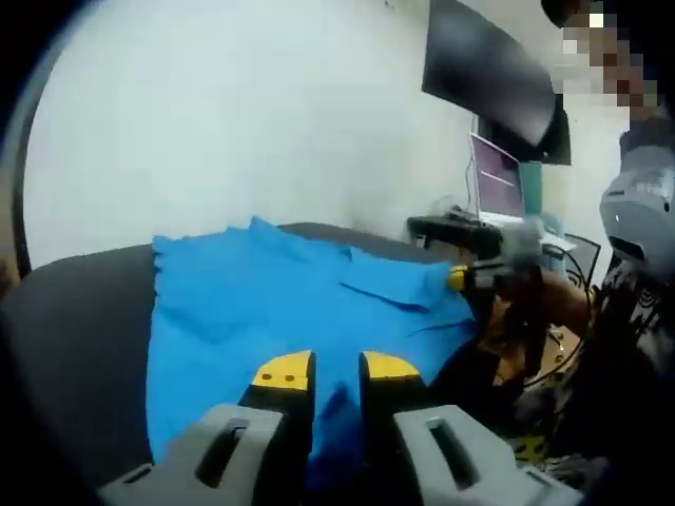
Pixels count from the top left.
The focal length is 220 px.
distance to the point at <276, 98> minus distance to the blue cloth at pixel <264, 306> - 391 millimetres
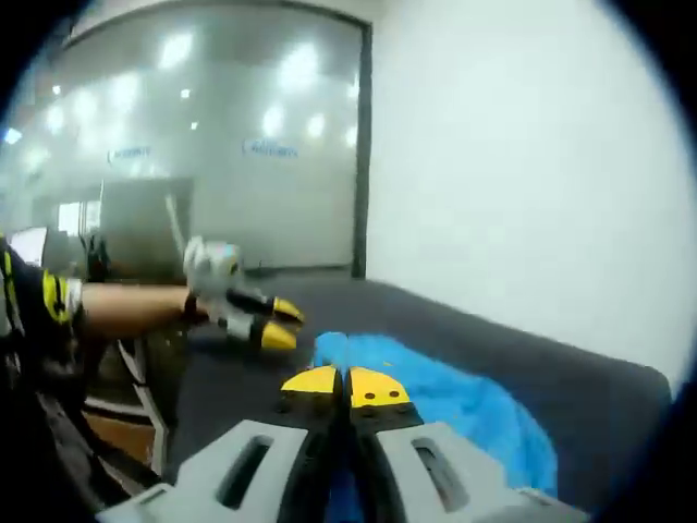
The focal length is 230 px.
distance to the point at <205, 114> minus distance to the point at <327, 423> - 617 millimetres
